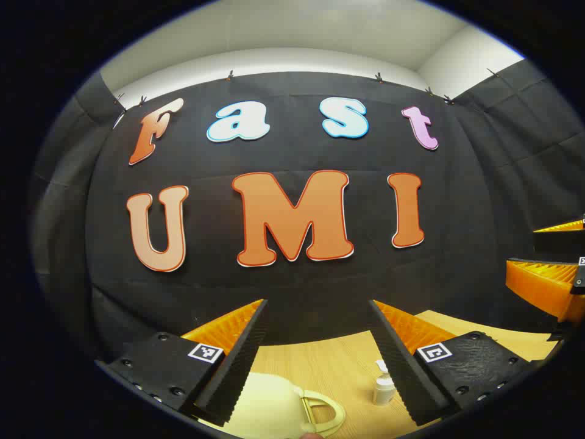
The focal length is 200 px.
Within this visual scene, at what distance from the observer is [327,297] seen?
1.678 ft

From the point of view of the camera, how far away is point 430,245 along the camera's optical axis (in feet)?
1.66

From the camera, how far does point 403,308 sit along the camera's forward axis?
1.630 feet

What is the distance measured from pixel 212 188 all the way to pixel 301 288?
0.40m

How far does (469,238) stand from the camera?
0.45m

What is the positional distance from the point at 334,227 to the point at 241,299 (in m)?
0.35

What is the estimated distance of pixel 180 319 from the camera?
50.5 cm

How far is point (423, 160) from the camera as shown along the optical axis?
1.680 feet

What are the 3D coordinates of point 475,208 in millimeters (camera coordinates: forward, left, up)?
(450, -625, 48)

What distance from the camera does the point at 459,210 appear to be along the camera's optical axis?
1.576ft

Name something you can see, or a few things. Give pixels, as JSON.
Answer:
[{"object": "wooden table", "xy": [330, 366]}, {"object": "small white pump bottle", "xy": [383, 385]}, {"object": "cream-coloured suitcase", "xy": [266, 405]}]

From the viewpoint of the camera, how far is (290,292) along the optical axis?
1.674ft

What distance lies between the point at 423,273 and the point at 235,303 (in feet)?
1.94

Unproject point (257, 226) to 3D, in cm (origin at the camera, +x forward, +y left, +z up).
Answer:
(49.6, 9.1, -2.0)

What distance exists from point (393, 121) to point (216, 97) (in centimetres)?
60.2
